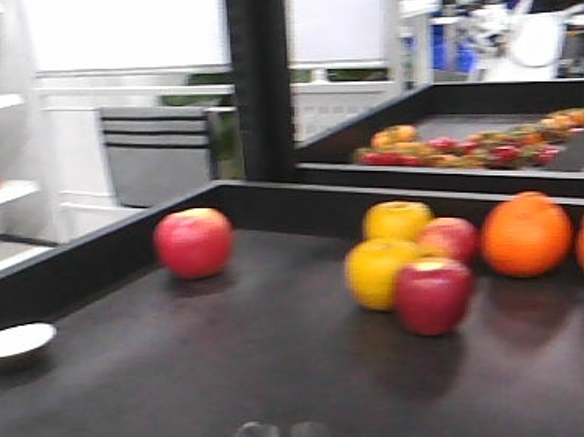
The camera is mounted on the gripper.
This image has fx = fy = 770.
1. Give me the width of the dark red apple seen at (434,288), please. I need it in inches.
2.9 inches
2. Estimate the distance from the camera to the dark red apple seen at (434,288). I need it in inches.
29.6 inches
